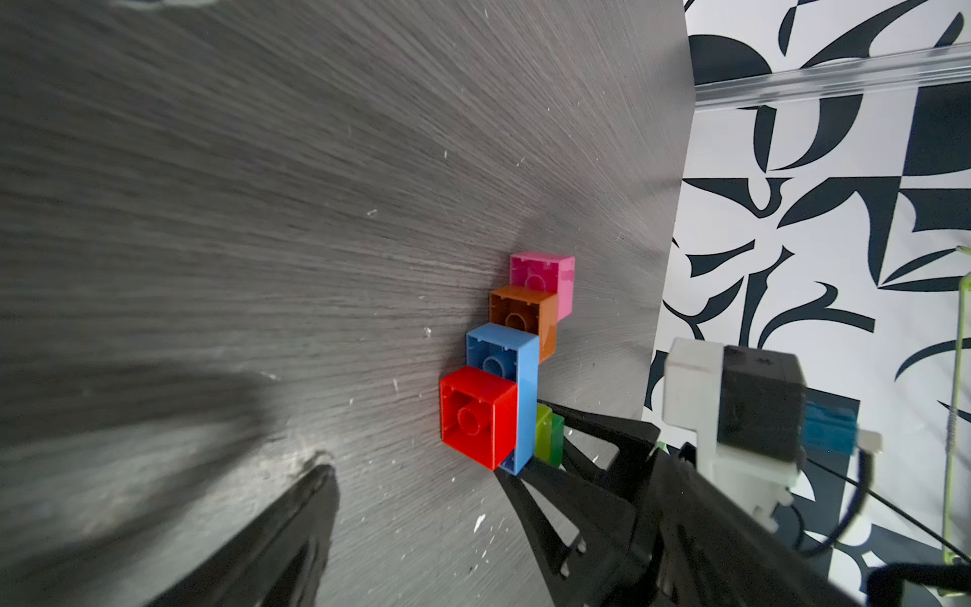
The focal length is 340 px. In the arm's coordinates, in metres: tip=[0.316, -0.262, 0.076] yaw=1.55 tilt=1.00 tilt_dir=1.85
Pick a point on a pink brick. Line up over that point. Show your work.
Pink brick: at (537, 270)
Spot straight below the gripper: (365, 416)
Gap right in the image ≈ 0.093 m
Gap up in the image ≈ 0.041 m
Image right, in the arm's axes = (cos(yaw), sin(yaw)) = (cos(1.55), sin(1.55)) = (0.021, 1.000)
Image up, in the arm's axes = (-sin(yaw), cos(yaw)) = (-1.000, 0.021)
Move = gap right × image right + gap up × image up = 0.093 × (0.021, 1.000) + 0.041 × (-1.000, 0.021) = (-0.039, 0.094) m
Target = tip + move = (0.316, -0.262) + (-0.039, 0.094) = (0.277, -0.168) m
Distance to move = √((-0.039)² + 0.094²) = 0.102 m
Lined up to begin with (within 0.02 m)? 0.102 ≥ 0.02, so no
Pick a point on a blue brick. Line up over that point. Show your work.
Blue brick: at (500, 348)
Spot straight below the gripper: (365, 416)
Gap right in the image ≈ 0.056 m
Gap up in the image ≈ 0.012 m
Image right, in the arm's axes = (cos(yaw), sin(yaw)) = (cos(1.55), sin(1.55)) = (0.021, 1.000)
Image up, in the arm's axes = (-sin(yaw), cos(yaw)) = (-1.000, 0.021)
Move = gap right × image right + gap up × image up = 0.056 × (0.021, 1.000) + 0.012 × (-1.000, 0.021) = (-0.011, 0.056) m
Target = tip + move = (0.316, -0.262) + (-0.011, 0.056) = (0.305, -0.206) m
Distance to move = √((-0.011)² + 0.056²) = 0.057 m
Lined up to begin with (within 0.02 m)? 0.057 ≥ 0.02, so no
